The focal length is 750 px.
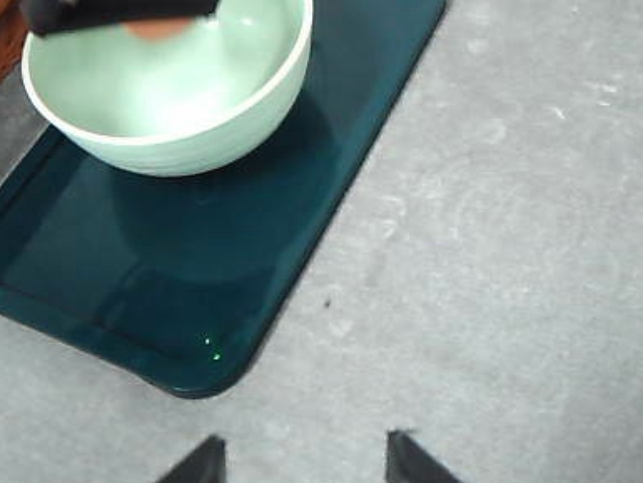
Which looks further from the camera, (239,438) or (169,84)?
(169,84)

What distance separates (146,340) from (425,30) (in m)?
0.21

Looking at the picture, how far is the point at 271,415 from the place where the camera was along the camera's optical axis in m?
0.30

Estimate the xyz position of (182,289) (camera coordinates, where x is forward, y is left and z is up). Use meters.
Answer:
(0.335, 0.062, -0.022)

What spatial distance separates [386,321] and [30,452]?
158 mm

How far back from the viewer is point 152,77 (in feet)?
1.26

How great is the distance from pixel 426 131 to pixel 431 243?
0.06 m

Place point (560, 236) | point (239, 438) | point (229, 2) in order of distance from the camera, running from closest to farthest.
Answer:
point (239, 438) → point (560, 236) → point (229, 2)

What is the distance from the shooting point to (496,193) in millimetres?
345

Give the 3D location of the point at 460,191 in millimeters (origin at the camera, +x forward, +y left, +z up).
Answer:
(348, -63, 23)

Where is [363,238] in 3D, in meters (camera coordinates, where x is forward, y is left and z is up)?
(0.342, -0.019, 0.001)

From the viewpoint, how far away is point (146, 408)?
0.31 metres

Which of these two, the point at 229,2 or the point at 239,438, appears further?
the point at 229,2

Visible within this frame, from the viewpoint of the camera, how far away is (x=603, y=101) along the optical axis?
36.4cm

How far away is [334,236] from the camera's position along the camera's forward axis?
0.34m

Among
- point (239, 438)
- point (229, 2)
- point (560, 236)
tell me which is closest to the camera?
point (239, 438)

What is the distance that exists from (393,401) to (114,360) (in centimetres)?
11.8

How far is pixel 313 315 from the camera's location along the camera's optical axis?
0.32 m

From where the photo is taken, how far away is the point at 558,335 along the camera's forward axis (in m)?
0.30

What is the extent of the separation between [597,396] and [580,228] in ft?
0.25

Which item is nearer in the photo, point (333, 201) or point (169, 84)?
point (333, 201)

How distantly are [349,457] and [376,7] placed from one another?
0.24 meters

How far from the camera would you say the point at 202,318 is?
0.33m
